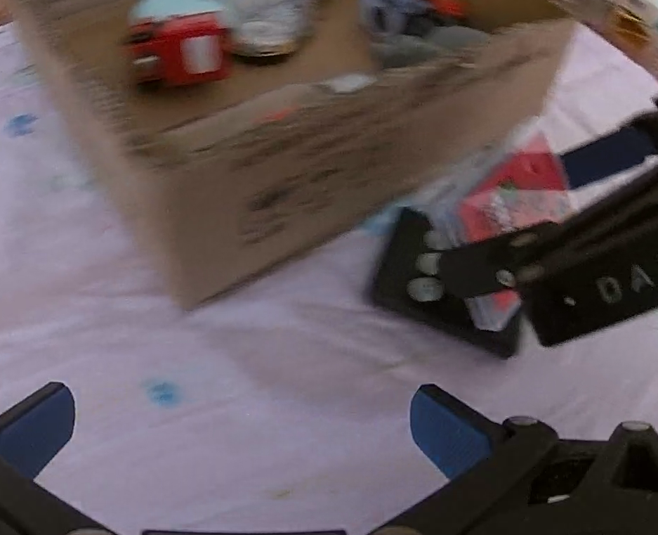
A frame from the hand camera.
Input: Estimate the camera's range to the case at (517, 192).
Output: about 196 mm
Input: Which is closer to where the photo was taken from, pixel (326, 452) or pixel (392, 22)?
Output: pixel (326, 452)
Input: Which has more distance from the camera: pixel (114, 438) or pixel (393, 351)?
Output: pixel (393, 351)
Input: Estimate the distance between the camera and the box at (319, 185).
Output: about 187 mm
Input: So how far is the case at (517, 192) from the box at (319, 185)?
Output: about 79 mm
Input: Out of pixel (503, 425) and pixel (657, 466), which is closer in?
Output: pixel (657, 466)
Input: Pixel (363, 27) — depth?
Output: about 313 mm
